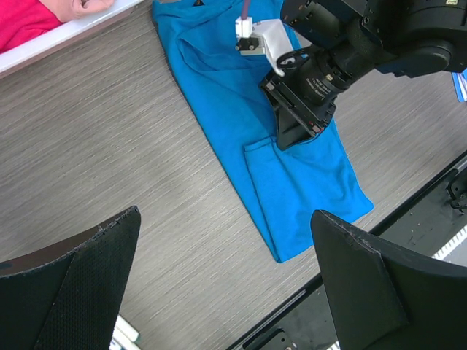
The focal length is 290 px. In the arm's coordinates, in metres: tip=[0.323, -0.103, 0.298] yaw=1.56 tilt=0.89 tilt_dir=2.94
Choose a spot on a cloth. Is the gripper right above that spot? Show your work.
Cloth: at (281, 186)
Going straight down, the gripper lands at: (186, 187)
Error right in the picture ≈ 0.146 m
Error up in the picture ≈ 0.001 m
Picture right, in the arm's axes = (cos(yaw), sin(yaw)) = (cos(1.56), sin(1.56)) = (0.011, 1.000)
Picture up, in the arm's axes = (-sin(yaw), cos(yaw)) = (-1.000, 0.011)
Move = error right * picture right + error up * picture up = 0.146 * (0.011, 1.000) + 0.001 * (-1.000, 0.011) = (0.001, 0.146) m
Goal = tip + move = (0.323, -0.103) + (0.001, 0.146) = (0.324, 0.043) m
Length of the move = sqrt(0.001^2 + 0.146^2) = 0.146 m
Lined up (within 0.02 m)? 0.146 >= 0.02, so no
